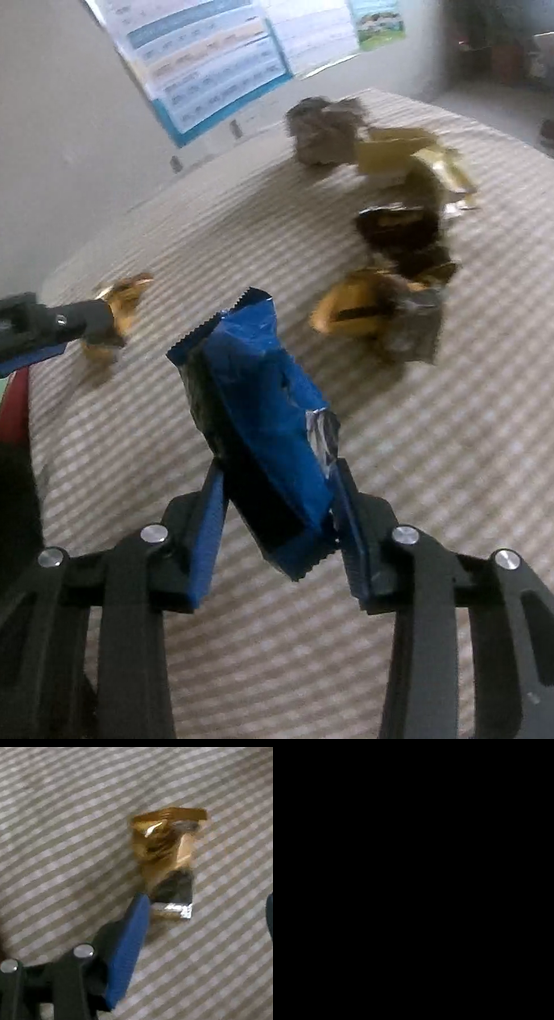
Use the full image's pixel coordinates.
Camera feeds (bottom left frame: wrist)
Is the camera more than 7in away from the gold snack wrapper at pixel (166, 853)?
No.
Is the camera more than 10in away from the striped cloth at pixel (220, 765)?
No.
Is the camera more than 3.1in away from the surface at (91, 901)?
Yes.
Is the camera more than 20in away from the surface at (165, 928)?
No.
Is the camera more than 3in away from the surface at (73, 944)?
Yes.
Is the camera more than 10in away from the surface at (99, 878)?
No.
